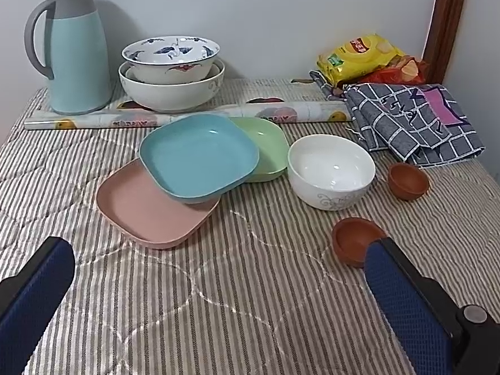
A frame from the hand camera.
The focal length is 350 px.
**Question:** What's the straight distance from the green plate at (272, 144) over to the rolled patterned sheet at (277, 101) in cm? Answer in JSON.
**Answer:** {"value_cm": 15.9}

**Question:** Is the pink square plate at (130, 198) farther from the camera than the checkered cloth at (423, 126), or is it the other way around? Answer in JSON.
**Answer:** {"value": "checkered cloth"}

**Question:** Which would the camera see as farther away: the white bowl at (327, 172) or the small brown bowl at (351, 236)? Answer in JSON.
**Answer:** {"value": "white bowl"}

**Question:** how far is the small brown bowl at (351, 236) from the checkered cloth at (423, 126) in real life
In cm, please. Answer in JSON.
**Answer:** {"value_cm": 32.1}

